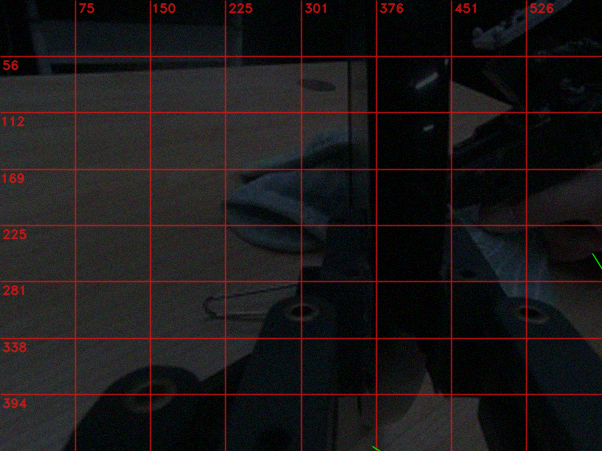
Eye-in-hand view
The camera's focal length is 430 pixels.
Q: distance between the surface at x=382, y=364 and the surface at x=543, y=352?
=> 3.7cm
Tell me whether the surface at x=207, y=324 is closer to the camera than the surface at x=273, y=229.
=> yes
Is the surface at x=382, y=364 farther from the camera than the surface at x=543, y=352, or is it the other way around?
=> the surface at x=382, y=364
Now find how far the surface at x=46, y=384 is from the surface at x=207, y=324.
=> 6.6cm
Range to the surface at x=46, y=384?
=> 18.0cm
